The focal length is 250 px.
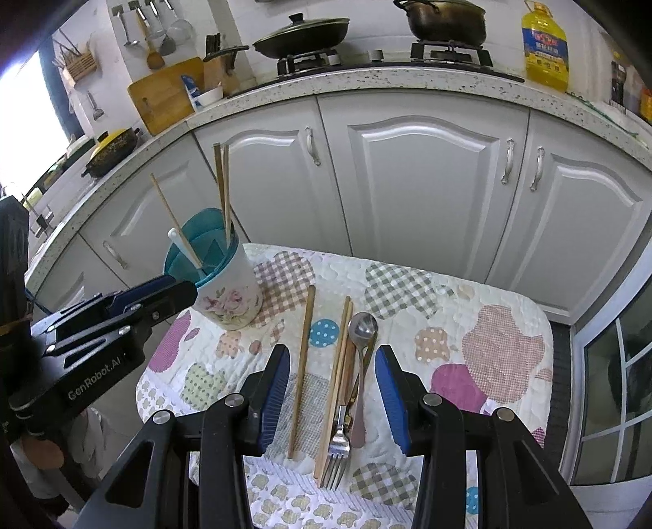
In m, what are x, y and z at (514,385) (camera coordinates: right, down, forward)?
(0.218, 0.113, 0.219)

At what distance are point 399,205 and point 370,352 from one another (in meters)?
0.436

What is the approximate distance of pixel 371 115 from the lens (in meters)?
0.425

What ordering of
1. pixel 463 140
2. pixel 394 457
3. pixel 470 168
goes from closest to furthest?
pixel 394 457
pixel 463 140
pixel 470 168

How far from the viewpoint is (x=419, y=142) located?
1.428ft

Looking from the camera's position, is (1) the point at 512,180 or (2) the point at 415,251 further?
(2) the point at 415,251

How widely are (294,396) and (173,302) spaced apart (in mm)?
194

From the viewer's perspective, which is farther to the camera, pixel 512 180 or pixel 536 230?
pixel 536 230

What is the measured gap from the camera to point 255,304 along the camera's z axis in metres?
0.354

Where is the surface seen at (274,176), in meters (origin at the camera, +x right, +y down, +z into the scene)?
(-0.157, -0.327, 0.669)

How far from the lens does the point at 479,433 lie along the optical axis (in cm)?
6.1

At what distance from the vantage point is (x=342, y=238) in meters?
0.786

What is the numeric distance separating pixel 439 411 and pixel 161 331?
84.5cm

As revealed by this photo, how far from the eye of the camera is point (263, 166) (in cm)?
64.6

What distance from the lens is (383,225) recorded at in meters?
0.671

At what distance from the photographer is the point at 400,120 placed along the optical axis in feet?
1.349

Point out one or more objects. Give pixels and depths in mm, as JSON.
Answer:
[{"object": "fork", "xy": [338, 443], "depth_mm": 230}, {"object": "metal spoon", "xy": [361, 346], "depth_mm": 296}, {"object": "small table", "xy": [489, 366], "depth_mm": 244}, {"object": "teal-rimmed floral utensil cup", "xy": [228, 296], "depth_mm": 298}, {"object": "single chopstick", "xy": [301, 366], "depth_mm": 297}]

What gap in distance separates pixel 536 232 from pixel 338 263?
0.511 meters
